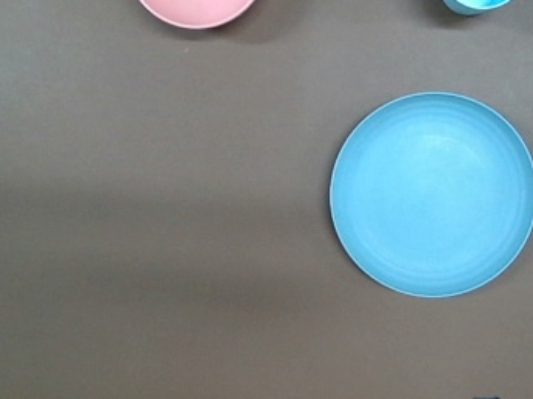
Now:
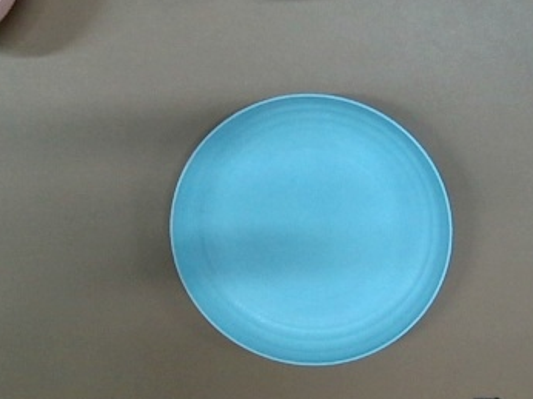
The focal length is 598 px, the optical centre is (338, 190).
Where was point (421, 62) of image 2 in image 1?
[526, 83]
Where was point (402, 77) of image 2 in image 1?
[511, 92]
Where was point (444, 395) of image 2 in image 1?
[511, 338]
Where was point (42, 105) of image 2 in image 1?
[248, 79]
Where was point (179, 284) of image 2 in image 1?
[323, 224]
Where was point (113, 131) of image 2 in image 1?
[296, 104]
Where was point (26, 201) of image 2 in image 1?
[221, 147]
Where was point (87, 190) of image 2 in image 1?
[268, 144]
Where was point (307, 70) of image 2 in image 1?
[444, 78]
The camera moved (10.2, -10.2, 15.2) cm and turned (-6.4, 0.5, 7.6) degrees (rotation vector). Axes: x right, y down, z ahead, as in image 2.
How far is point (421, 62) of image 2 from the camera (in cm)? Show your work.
Match in image 1: (526, 83)
Lens distortion: small
Without the rotation = (526, 83) rotated by (6.4, -0.5, -7.6) degrees = (505, -12)
Parallax in x = 505 - 421 = 84 px
Pixels from centre = 505 - 338 = 167 px
Depth = (focal length * move right - pixels from centre * move ahead) / parallax = (598 * 10.2 - 167 * 15.2) / 84 = (6099.6 - 2538.4) / 84 = 3561.2 / 84 = 42.4 cm
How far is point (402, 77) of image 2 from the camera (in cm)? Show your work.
Match in image 1: (511, 92)
Lens distortion: small
Without the rotation = (511, 92) rotated by (6.4, -0.5, -7.6) degrees = (491, 0)
Parallax in x = 491 - 402 = 89 px
Pixels from centre = 491 - 338 = 153 px
Depth = (focal length * move right - pixels from centre * move ahead) / parallax = (598 * 10.2 - 153 * 15.2) / 89 = (6099.6 - 2325.6) / 89 = 3774 / 89 = 42.4 cm
